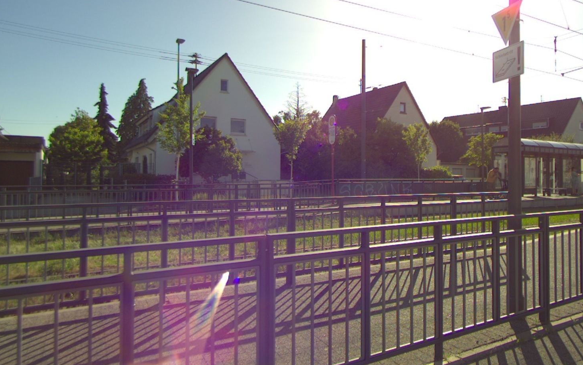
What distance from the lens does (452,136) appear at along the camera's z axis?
60473 mm

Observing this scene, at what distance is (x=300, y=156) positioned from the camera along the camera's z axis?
33866 mm

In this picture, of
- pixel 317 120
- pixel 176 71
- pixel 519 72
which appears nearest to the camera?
pixel 519 72

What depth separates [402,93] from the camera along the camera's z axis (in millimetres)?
37359

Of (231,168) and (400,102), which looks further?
(400,102)

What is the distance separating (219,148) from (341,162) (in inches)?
369

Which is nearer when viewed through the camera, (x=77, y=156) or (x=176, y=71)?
(x=176, y=71)

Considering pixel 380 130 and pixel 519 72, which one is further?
pixel 380 130

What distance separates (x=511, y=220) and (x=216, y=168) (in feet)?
69.8

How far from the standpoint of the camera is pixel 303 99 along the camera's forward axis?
3722 cm

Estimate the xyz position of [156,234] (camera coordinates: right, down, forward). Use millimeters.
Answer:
(-2993, 1111, 8897)

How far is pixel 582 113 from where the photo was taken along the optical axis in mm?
54780

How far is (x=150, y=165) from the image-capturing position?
2772 centimetres

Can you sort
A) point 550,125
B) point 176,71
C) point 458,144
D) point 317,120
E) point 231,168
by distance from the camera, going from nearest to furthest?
point 176,71 < point 231,168 < point 317,120 < point 550,125 < point 458,144

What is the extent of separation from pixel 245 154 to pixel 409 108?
58.4 ft

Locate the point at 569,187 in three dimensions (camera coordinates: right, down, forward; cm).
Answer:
(1741, 28, 2405)

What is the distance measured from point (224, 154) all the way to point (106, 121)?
4559 centimetres

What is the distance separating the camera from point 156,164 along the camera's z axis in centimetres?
2658

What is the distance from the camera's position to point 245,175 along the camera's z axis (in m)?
29.8

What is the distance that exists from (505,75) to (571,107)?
204ft

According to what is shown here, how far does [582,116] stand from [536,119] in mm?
7276

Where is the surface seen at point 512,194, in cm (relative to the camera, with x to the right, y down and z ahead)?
(208, 10, 363)

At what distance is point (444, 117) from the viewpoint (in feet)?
202
